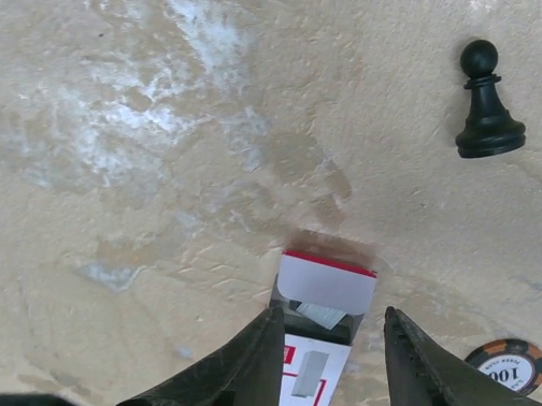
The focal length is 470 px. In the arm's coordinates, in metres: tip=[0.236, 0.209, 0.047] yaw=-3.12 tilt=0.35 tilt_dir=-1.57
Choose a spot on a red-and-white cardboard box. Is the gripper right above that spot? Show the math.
Red-and-white cardboard box: at (330, 285)
Spot straight below the gripper: (331, 296)
Offset right in the image ≈ 0.000 m
Offset up in the image ≈ 0.005 m
Image right, in the arm's axes = (cos(yaw), sin(yaw)) = (cos(-3.12), sin(-3.12)) = (-1.000, -0.022)
Image up, in the arm's axes = (-sin(yaw), cos(yaw)) = (0.022, -1.000)
Move = offset right × image right + offset up × image up = 0.000 × (-1.000, -0.022) + 0.005 × (0.022, -1.000) = (0.000, -0.005) m
Goal = tip + move = (0.236, 0.209) + (0.000, -0.005) = (0.236, 0.204) m
Distance to move = √(0.000² + (-0.005)²) = 0.005 m
Lined up (within 0.02 m)? 0.005 < 0.02, so yes
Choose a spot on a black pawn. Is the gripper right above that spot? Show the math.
Black pawn: at (491, 136)
Spot straight below the gripper: (331, 296)
Offset right in the image ≈ 0.048 m
Offset up in the image ≈ 0.061 m
Image right, in the arm's axes = (cos(yaw), sin(yaw)) = (cos(-3.12), sin(-3.12)) = (-1.000, -0.022)
Image up, in the arm's axes = (-sin(yaw), cos(yaw)) = (0.022, -1.000)
Move = offset right × image right + offset up × image up = 0.048 × (-1.000, -0.022) + 0.061 × (0.022, -1.000) = (-0.047, -0.062) m
Goal = tip + move = (0.236, 0.209) + (-0.047, -0.062) = (0.189, 0.147) m
Distance to move = √((-0.047)² + (-0.062)²) = 0.078 m
Lined up (within 0.02 m)? 0.078 ≥ 0.02, so no
